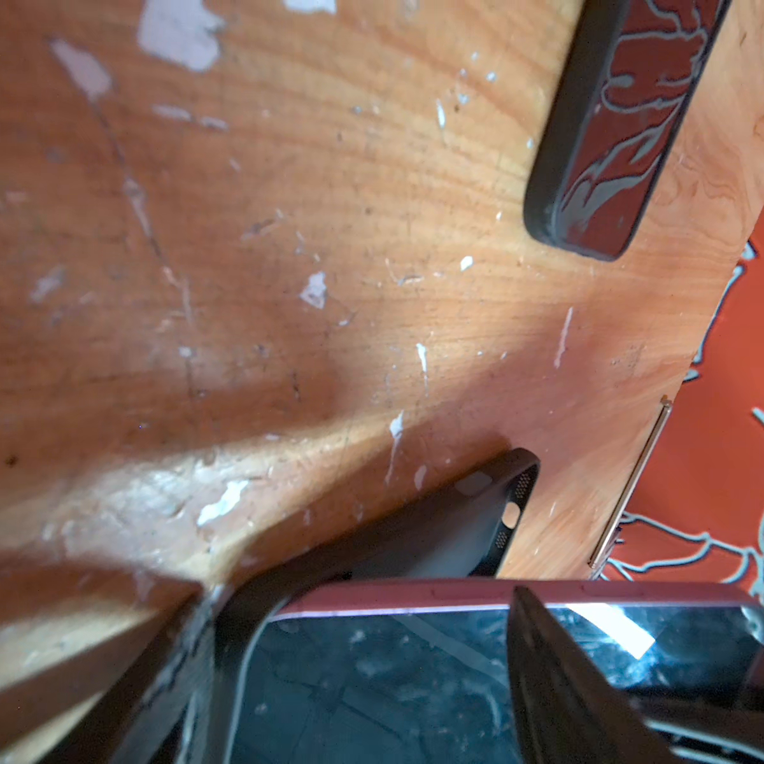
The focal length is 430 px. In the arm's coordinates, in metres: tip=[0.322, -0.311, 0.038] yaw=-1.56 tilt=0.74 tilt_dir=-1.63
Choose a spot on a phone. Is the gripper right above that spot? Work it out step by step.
Phone: pixel (378, 664)
Going straight down, the gripper lands at: (304, 565)
Gap right in the image ~ 0.007 m
Gap up in the image ~ -0.023 m
Image right, in the arm's axes = (cos(yaw), sin(yaw)) = (cos(-1.56), sin(-1.56)) = (0.011, -1.000)
Image up, in the arm's axes = (-sin(yaw), cos(yaw)) = (1.000, 0.011)
Move = gap right * image right + gap up * image up = 0.007 * (0.011, -1.000) + (-0.023) * (1.000, 0.011) = (-0.023, -0.007) m
Target = tip + move = (0.322, -0.311) + (-0.023, -0.007) = (0.299, -0.318) m
Distance to move = sqrt((-0.023)**2 + (-0.007)**2) = 0.024 m
Lined up (within 0.02 m)? 0.024 >= 0.02, so no
